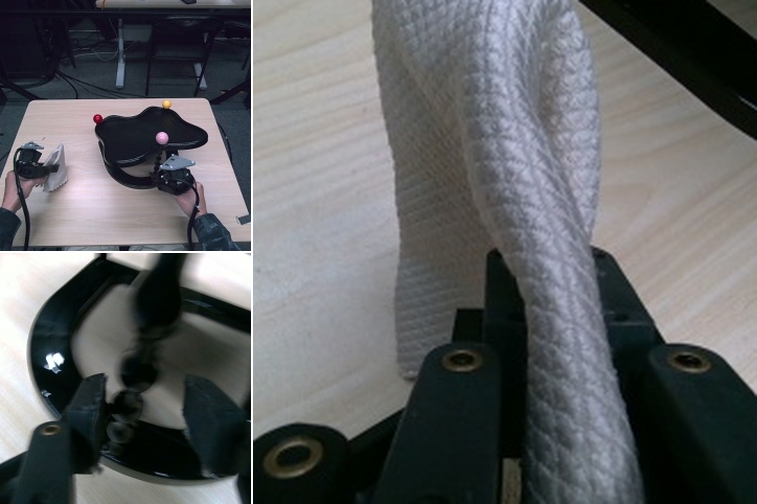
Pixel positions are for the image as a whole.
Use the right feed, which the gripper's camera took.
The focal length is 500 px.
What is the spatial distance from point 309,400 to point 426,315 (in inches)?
1.78

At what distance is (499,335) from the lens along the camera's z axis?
79mm

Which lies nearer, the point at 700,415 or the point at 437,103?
the point at 700,415

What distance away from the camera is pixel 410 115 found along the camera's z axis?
0.101 meters

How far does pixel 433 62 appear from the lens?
8.9 centimetres

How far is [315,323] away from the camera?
15.8 centimetres

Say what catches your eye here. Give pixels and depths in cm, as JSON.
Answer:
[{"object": "white cloth", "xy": [499, 133], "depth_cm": 7.9}]

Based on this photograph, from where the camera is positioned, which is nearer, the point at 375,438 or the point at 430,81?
the point at 375,438

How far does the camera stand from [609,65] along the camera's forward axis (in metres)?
0.224

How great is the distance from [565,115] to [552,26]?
0.017 meters

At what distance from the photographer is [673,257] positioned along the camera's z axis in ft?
0.636

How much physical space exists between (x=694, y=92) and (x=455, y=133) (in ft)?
0.567

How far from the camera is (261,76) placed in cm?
18.8

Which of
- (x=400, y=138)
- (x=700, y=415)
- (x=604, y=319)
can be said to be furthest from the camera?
(x=400, y=138)

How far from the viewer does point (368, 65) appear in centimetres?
19.9

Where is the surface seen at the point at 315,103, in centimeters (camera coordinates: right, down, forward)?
(-7.1, -5.6, 18.8)

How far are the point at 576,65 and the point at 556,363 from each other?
0.061m

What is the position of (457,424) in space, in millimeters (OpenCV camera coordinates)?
(-6, 21, 60)
